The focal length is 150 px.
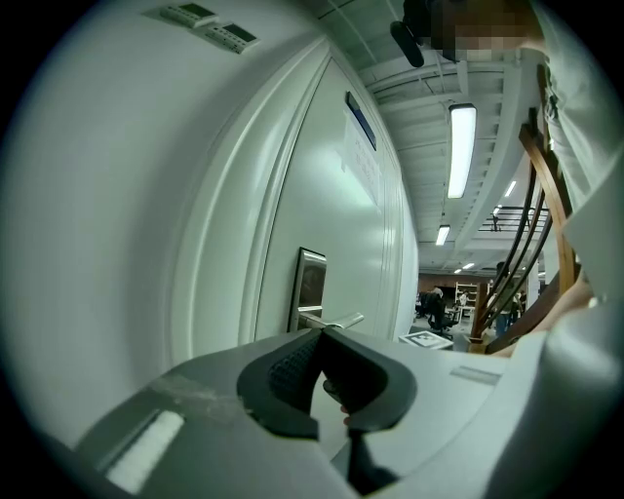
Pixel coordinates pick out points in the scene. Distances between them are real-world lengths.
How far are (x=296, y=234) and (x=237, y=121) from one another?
0.180m

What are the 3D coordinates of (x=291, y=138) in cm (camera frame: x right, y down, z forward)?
(-3.9, -19.4, 21.8)

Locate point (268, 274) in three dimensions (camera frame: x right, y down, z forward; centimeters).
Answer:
(-6.4, 3.4, 20.2)

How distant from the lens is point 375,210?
54.9 cm

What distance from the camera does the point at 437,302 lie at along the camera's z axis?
2468mm

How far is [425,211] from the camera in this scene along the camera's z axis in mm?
2008

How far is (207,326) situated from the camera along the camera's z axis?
0.122 m

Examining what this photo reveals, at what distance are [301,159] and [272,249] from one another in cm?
17.4

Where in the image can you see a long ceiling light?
[460,146]

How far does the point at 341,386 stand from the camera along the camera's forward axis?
75 mm

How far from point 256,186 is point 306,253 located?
131mm

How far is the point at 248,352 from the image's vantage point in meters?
0.064

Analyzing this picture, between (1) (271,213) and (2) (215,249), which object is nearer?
(2) (215,249)

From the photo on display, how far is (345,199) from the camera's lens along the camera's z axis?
1.209 ft

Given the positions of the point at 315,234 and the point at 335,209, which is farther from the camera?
the point at 335,209

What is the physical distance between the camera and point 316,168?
0.907 ft

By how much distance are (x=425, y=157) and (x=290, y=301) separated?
184.2cm

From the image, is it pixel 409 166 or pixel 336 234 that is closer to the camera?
pixel 336 234
